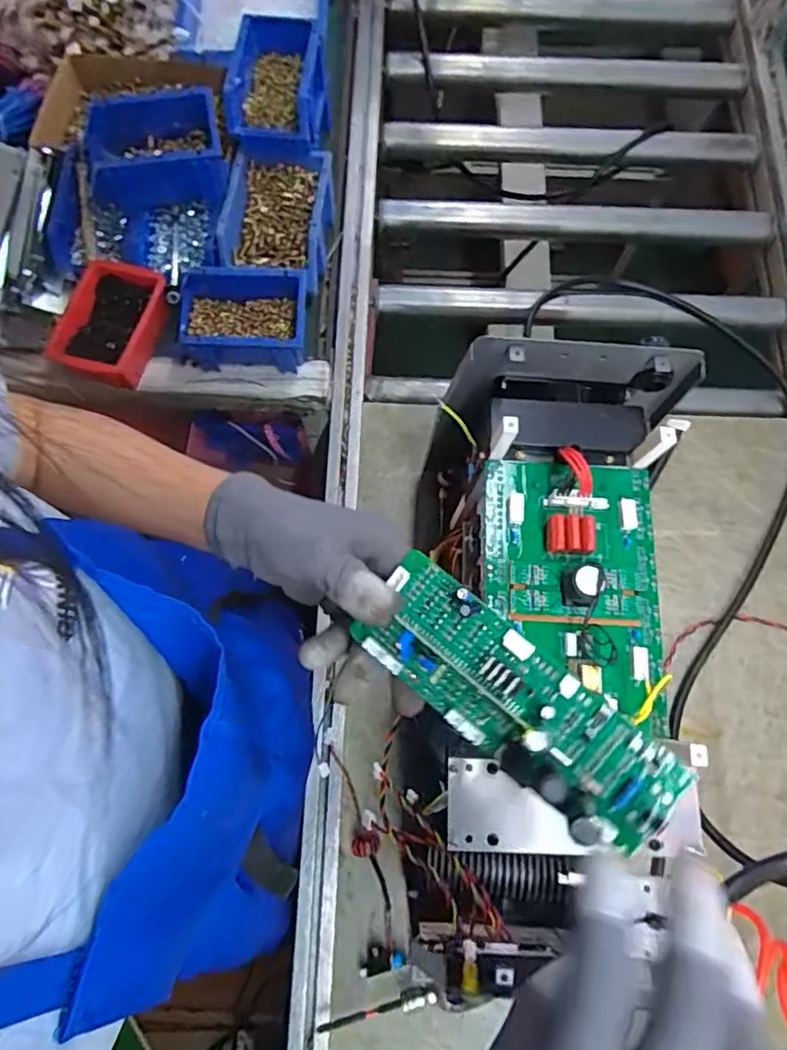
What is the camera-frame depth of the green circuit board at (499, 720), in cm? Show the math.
Opposite edges: (387, 580), (674, 808)
True size parallel to the image plane: about 18.8 cm
Size in pixels = sqrt((674 - 387)^2 + (808 - 580)^2) = 367 px
Focal length: about 580 px
Depth = focal length * true size / size in pixels = 580 * 18.8 / 367 = 29.7 cm
